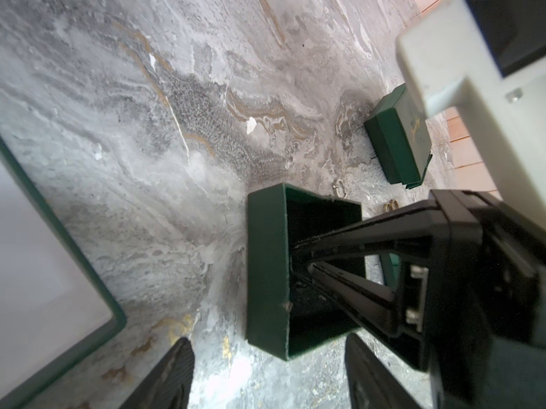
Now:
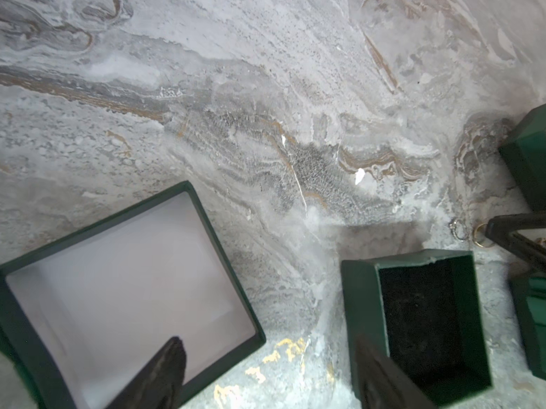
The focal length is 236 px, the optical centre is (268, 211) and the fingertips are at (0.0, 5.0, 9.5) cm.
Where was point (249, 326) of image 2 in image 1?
[102, 310]
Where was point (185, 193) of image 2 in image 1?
out of view
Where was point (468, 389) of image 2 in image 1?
[342, 330]
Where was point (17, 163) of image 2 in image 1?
out of view
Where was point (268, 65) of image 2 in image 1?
out of view
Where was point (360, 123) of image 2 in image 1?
[250, 68]
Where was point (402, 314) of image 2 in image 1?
[299, 259]
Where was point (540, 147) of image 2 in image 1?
[391, 120]
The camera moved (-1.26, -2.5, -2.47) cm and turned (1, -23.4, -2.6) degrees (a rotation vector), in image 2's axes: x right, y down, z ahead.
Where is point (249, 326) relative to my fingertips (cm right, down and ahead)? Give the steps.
In image 1: (102, 310)
Lens distortion: small
Corrected for the turn = (102, 310) rotated by (-1, 23.4, 2.6) degrees = (215, 293)
Shift in x = 215 - 249 = -34 px
Pixels from centre = 215 - 268 = -53 px
Depth = (focal length × move right - pixels from centre × move ahead) / shift = (236 × (-1.26) - (-53) × (-2.47)) / (-34) = (-297.36 - 130.91) / (-34) = -428.27 / (-34) = 12.6 cm
Right of the camera ≈ -1.1 cm
Down from the camera ≈ 5.7 cm
From the fingertips = (right, down, depth) - fingertips = (-1.1, 5.7, 12.6) - (0.0, 5.0, 9.5) = (-1.1, 0.7, 3.1) cm
If I closed now, would that point be between the fingertips? no
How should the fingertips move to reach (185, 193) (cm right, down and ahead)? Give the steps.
In image 1: out of view, so can't triangulate
Depth by eye ≈ 13.1 cm
Right of the camera = (x - centre x) × depth / focal length = (185 - 268) × 13.1 / 236 = -4.6 cm
Down from the camera = (y - centre y) × depth / focal length = (193 - 211) × 13.1 / 236 = -1.0 cm
From the fingertips = (right, down, depth) - fingertips = (-4.6, -1.0, 13.1) - (0.0, 5.0, 9.5) = (-4.6, -6.0, 3.6) cm
If I closed now, would that point be between the fingertips? no
